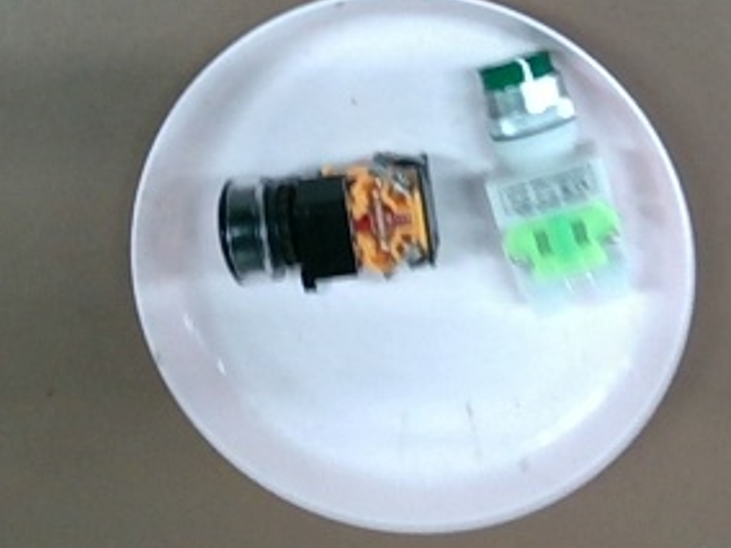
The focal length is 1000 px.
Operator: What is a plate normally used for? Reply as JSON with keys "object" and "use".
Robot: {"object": "plate", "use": "holding or serving food"}
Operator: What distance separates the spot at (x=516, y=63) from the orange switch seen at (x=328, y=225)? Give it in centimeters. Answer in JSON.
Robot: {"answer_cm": 7.7}
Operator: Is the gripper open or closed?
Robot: Can't tell; no gripper is visible.
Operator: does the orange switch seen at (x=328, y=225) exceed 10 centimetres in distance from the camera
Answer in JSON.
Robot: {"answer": true}
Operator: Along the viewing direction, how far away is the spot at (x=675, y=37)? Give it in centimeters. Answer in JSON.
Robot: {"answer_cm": 30.8}
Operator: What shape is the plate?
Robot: The plate is round.
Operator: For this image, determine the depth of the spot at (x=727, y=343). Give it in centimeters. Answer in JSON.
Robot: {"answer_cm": 33.5}
